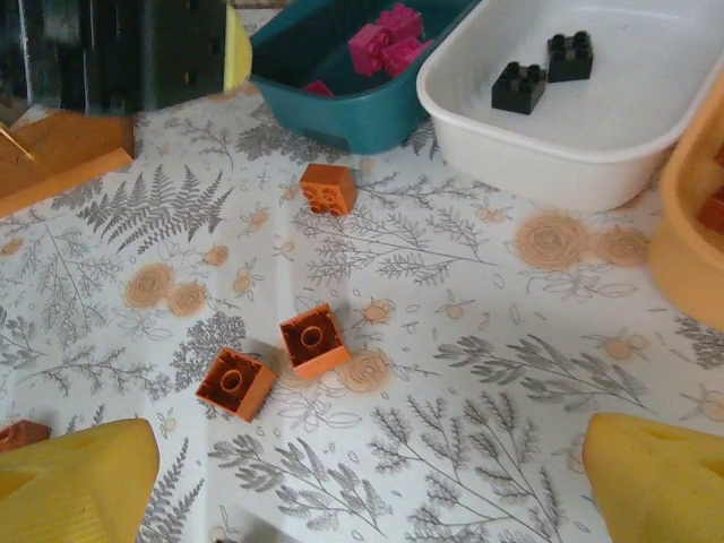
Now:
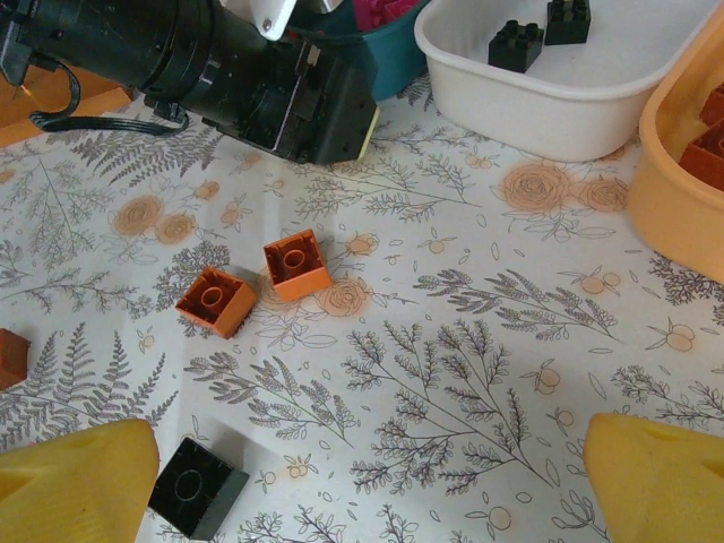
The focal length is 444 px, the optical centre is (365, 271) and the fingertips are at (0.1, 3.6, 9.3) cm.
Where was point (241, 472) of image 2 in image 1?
out of view
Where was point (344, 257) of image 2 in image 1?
[361, 326]
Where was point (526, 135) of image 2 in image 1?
[538, 189]
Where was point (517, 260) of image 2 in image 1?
[538, 324]
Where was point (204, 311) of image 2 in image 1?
[224, 396]
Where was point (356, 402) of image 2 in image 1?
[386, 486]
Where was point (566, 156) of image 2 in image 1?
[580, 208]
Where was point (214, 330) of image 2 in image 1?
[236, 415]
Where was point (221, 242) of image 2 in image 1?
[235, 313]
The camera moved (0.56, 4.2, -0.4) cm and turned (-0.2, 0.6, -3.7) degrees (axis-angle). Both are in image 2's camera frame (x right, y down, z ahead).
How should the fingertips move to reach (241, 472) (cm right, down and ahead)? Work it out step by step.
In image 1: out of view, so can't triangulate
Depth: about 20.7 cm
Right of the camera: about -5.9 cm
Down from the camera: about 9.5 cm
Offset = (right, down, depth) - fingertips = (-5.9, 9.5, 20.7) - (0.1, 3.6, 9.3) = (-6.0, 5.9, 11.4) cm
Between the fingers? no
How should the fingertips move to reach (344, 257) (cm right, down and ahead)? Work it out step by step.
In image 1: (361, 326)
Lens distortion: small
Without the rotation = (361, 326) rotated by (0.2, -0.6, 3.7) degrees = (353, 324)
Shift in y = 324 - 257 = 67 px
Pixels from centre = 324 - 271 = 53 px
Depth = (focal length * move down - pixels from centre * move ahead) / shift = (444 * 4.2 - 53 * (-0.4)) / 67 = (1864.8 - (-21.2)) / 67 = 1886 / 67 = 28.1 cm
Right of the camera = (x - centre x) * depth / focal length = (344 - 365) * 28.1 / 444 = -1.3 cm
Down from the camera = (y - centre y) * depth / focal length = (257 - 271) * 28.1 / 444 = -0.9 cm
Offset = (right, down, depth) - fingertips = (-1.3, -0.9, 28.1) - (0.1, 3.6, 9.3) = (-1.4, -4.5, 18.8) cm
Between the fingers? no
